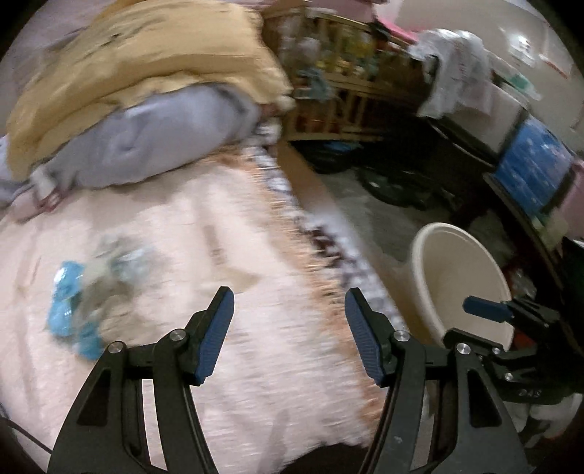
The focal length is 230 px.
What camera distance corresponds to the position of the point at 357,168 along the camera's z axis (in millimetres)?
1240

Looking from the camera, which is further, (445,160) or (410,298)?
(445,160)

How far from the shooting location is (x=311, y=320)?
20.9 cm

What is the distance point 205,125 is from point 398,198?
1.061m

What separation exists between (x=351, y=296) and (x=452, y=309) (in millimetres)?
470

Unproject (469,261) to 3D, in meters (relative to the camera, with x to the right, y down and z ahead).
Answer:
(0.371, 0.048, 0.352)

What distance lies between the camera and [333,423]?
0.148 meters

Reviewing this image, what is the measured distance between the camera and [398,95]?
91.3 centimetres

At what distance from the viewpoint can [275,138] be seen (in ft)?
1.363

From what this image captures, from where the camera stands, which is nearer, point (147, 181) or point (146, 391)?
point (146, 391)

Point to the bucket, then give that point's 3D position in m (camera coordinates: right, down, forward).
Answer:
(430, 255), at (0.279, 0.034, 0.379)

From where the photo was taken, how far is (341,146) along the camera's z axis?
3.544ft

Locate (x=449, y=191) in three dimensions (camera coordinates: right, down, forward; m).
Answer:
(0.999, -0.287, 1.120)

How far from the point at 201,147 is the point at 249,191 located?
11.8 cm

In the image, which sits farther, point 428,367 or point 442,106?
point 442,106

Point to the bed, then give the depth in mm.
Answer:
(255, 383), 164 mm

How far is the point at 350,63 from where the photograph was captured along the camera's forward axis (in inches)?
28.72

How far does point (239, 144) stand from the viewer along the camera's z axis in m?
0.362

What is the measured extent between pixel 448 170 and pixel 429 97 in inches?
21.81
